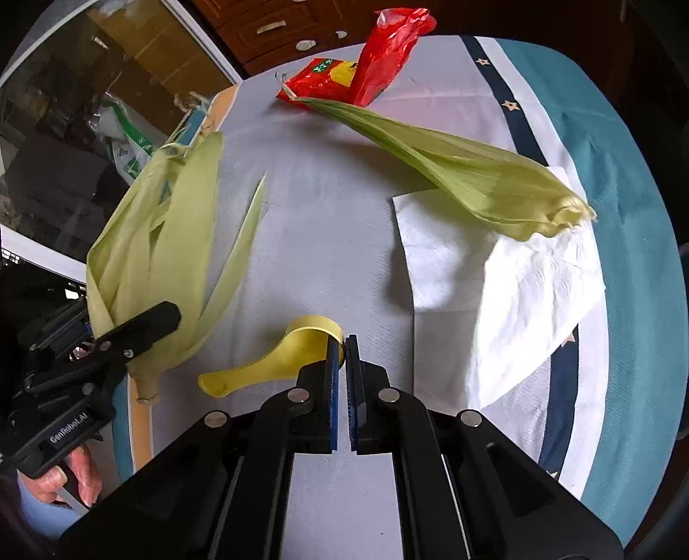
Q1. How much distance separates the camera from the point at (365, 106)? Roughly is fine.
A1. Roughly 193 millimetres.

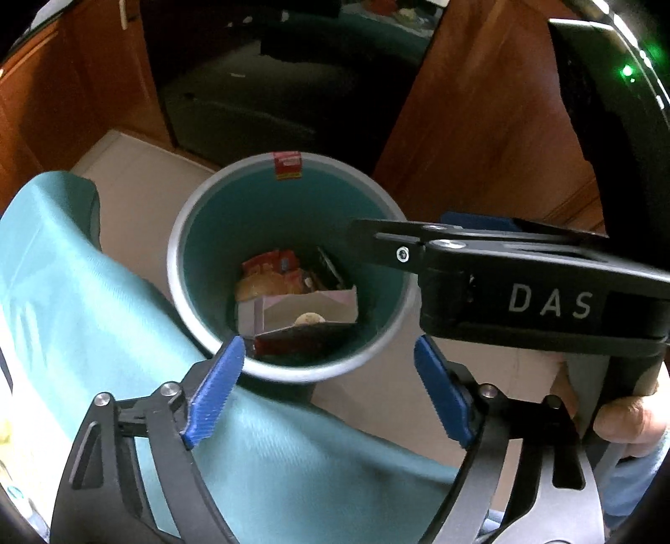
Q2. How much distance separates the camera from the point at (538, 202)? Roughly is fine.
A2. Roughly 290 millimetres.

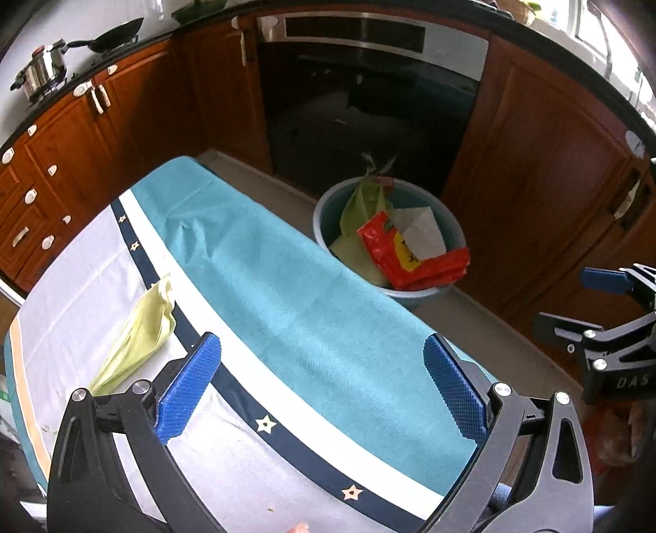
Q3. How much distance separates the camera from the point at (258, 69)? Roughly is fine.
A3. Roughly 570 millimetres.

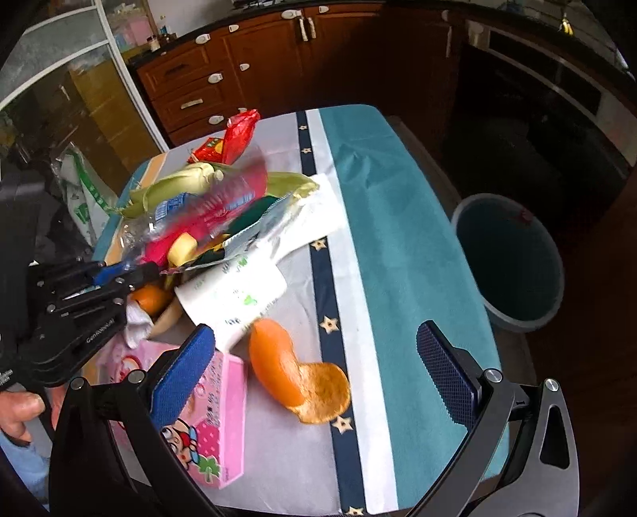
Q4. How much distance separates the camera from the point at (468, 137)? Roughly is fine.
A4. Roughly 617 millimetres.

